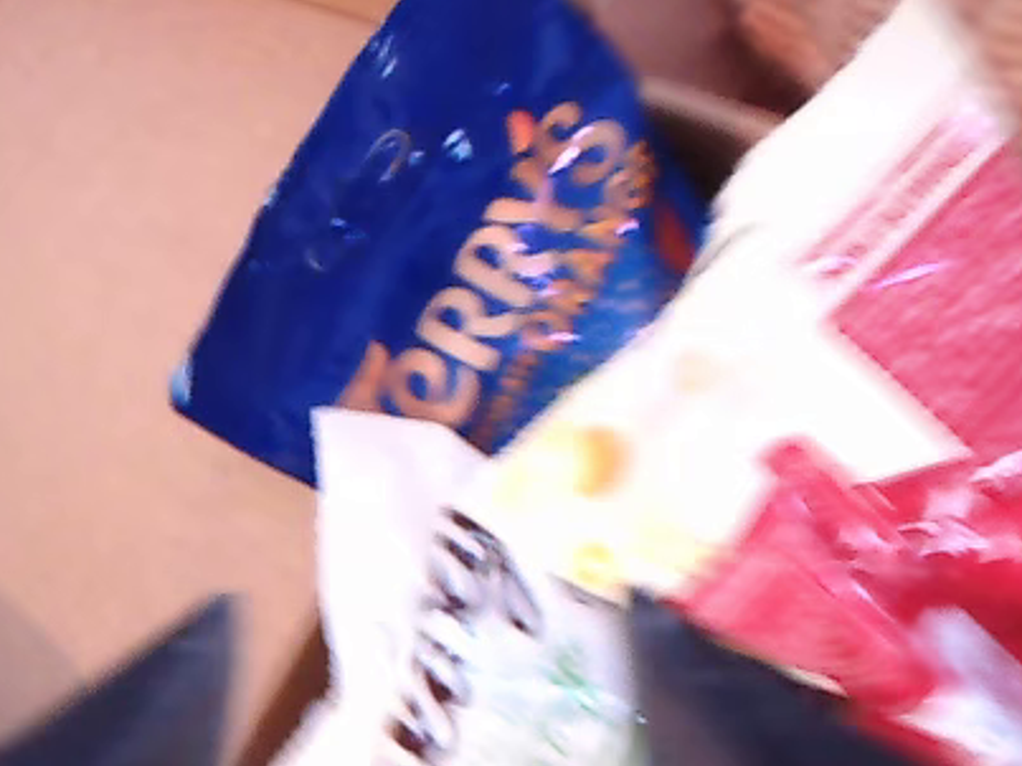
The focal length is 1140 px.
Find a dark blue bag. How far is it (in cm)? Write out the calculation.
Pixel: (480, 219)
Endpoints: (295, 475), (608, 47)
Apparent span = sqrt((608 - 295)**2 + (475 - 47)**2) = 530 px
Actual span ~ 10.4 cm
Distance = focal length * actual span / apparent span = 1140 * 10.4 / 530 = 22.4 cm
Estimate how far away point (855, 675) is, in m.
0.201
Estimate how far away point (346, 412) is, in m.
0.212
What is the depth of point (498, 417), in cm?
21.9
